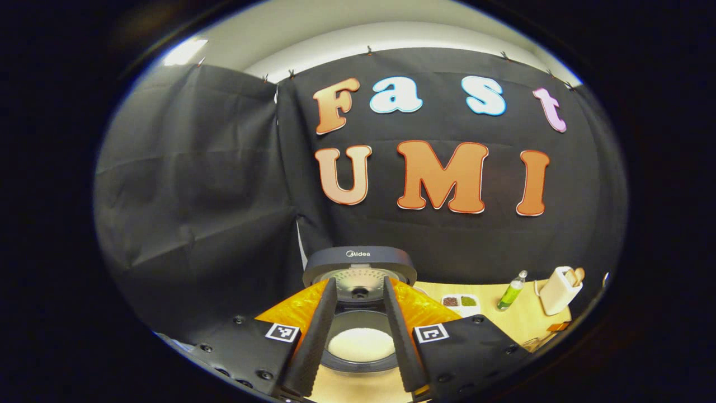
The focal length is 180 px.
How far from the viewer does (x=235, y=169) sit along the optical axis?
73.0 cm

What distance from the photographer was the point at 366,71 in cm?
70.7

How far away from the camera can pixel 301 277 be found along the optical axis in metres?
1.23

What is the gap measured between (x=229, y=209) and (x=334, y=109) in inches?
31.35

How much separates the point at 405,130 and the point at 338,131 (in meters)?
0.36

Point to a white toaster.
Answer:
(556,282)

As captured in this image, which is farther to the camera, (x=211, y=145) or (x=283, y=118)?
(x=283, y=118)

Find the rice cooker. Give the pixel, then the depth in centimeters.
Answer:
(361, 313), 38.7 centimeters

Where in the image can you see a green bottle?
(510, 291)

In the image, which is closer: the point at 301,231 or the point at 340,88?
the point at 340,88

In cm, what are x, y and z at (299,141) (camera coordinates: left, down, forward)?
(37.9, -45.4, 105.1)

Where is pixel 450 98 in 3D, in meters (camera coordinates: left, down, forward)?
(-0.385, -0.496, 0.555)

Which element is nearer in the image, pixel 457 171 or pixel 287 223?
pixel 457 171

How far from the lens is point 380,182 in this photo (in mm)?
802

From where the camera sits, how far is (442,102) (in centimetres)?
57.4

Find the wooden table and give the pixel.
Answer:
[525,319]

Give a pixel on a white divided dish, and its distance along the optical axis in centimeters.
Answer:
(460, 301), 51.7 centimeters

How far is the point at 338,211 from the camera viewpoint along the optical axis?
3.306 feet

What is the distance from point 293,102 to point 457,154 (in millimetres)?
1101

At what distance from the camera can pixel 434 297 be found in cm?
58.9

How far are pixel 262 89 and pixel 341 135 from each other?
2.470 feet

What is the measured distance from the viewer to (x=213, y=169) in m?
0.60
